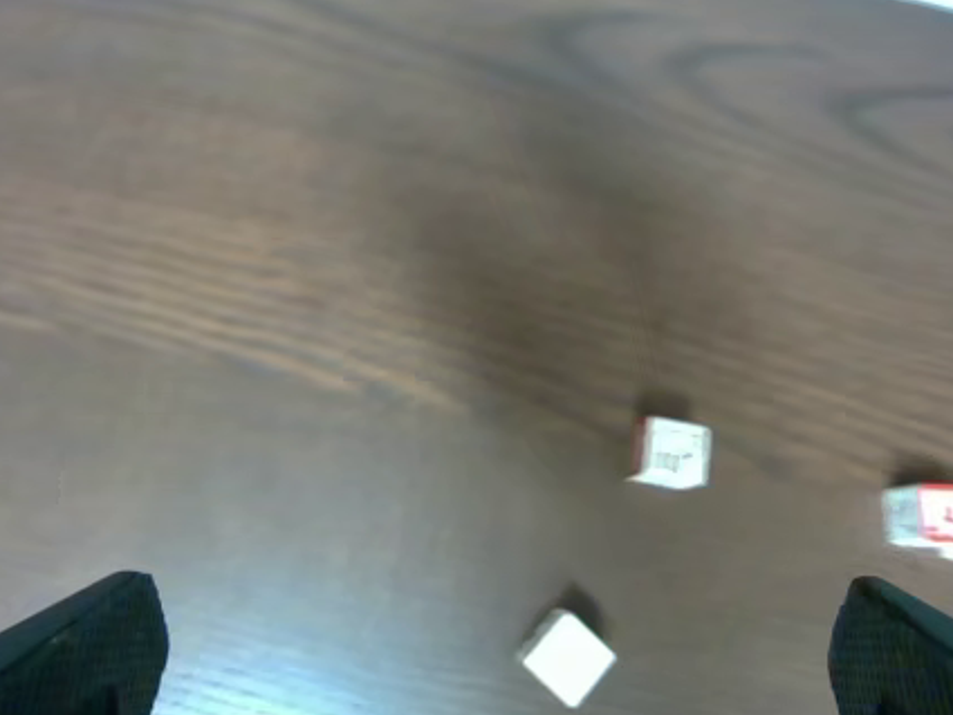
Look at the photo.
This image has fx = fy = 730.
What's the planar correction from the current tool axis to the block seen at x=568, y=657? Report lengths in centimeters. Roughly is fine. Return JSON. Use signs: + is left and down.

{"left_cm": -4, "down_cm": 20}

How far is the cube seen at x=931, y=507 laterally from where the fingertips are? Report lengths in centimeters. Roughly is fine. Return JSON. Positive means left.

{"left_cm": -23}

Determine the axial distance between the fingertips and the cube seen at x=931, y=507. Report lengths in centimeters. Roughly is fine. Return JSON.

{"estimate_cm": 23}

